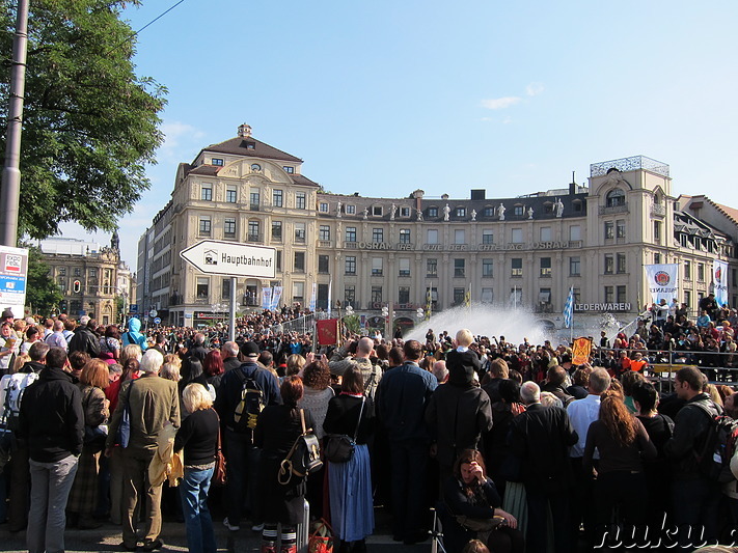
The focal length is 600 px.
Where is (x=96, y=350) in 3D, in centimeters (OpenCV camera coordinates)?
(-500, 135, 1097)

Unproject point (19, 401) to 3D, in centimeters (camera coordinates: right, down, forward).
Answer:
(-388, 138, 664)

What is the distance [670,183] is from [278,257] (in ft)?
145

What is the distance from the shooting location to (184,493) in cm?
623

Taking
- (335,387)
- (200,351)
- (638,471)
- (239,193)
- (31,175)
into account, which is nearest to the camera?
(638,471)

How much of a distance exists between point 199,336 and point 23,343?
3250mm

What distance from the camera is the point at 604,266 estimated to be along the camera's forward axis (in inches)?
2639

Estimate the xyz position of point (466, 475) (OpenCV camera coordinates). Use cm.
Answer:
(88, 180, 542)

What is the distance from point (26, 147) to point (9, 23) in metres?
3.94

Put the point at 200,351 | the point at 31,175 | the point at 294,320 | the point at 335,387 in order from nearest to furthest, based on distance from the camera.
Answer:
the point at 335,387 < the point at 200,351 < the point at 31,175 < the point at 294,320

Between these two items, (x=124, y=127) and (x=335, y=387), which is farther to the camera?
(x=124, y=127)

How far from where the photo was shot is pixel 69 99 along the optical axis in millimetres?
20857

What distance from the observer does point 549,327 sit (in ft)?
224

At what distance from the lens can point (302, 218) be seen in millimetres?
67694

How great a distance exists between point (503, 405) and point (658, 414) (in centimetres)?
160

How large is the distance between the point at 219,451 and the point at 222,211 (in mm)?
59187

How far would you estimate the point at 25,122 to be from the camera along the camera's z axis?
19.7 m

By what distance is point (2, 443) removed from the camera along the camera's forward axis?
6815 mm

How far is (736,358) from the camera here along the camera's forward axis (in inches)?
701

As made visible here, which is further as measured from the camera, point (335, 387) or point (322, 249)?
point (322, 249)

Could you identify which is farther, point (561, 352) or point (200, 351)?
point (561, 352)

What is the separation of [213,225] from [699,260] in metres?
56.5

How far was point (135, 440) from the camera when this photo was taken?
6500mm
